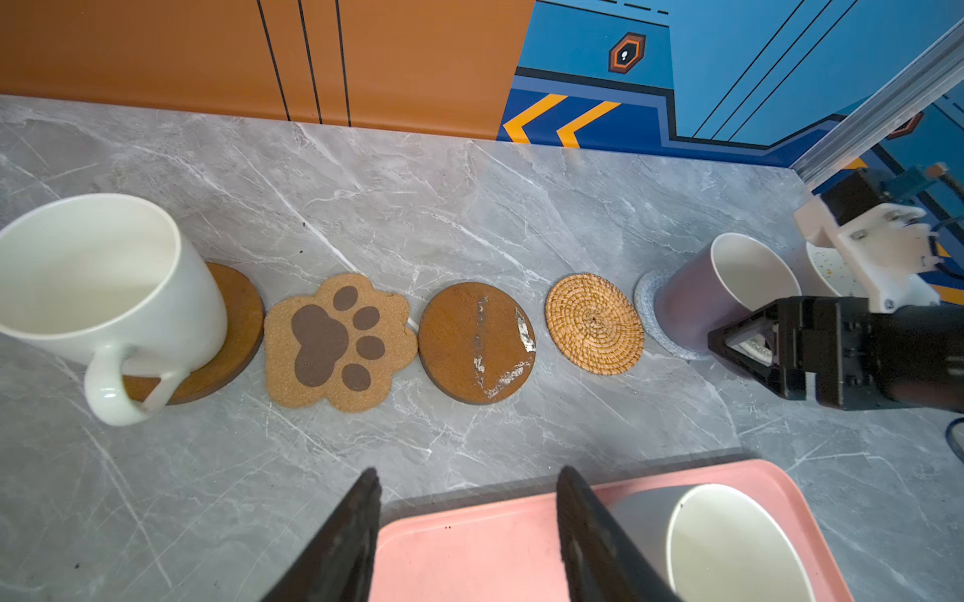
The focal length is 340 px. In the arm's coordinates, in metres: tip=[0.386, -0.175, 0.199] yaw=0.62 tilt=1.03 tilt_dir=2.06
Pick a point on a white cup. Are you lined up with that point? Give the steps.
White cup: pixel (108, 289)
Where the gripper would land if lowered vertically: (411, 508)
Gap right in the picture: about -0.206 m
Gap up in the picture: about 0.110 m
Picture right, in the arm's axes = (cos(yaw), sin(yaw)) = (cos(0.62), sin(0.62)) = (0.814, 0.581)
Picture up, in the arm's axes = (-sin(yaw), cos(yaw)) = (-0.581, 0.814)
Move = gap right * picture right + gap up * picture up = -0.206 * (0.814, 0.581) + 0.110 * (-0.581, 0.814) = (-0.232, -0.030) m
Goal = tip + move = (0.386, -0.175) + (-0.232, -0.030) = (0.154, -0.205) m
Distance to move = sqrt((-0.232)^2 + (-0.030)^2) = 0.234 m
Lined up (within 0.02 m)? 0.234 >= 0.02, so no
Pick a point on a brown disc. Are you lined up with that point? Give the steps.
Brown disc: pixel (477, 335)
Where the gripper would land if lowered vertically: (411, 508)
Gap right in the picture: about 0.047 m
Gap up in the picture: about 0.126 m
Picture right, in the arm's axes = (cos(yaw), sin(yaw)) = (cos(0.62), sin(0.62)) = (0.814, 0.581)
Picture up, in the arm's axes = (-sin(yaw), cos(yaw)) = (-0.581, 0.814)
Move = gap right * picture right + gap up * picture up = 0.047 * (0.814, 0.581) + 0.126 * (-0.581, 0.814) = (-0.035, 0.130) m
Goal = tip + move = (0.386, -0.175) + (-0.035, 0.130) = (0.351, -0.045) m
Distance to move = sqrt((-0.035)^2 + 0.130^2) = 0.135 m
Lined up (within 0.02 m)? 0.135 >= 0.02, so no
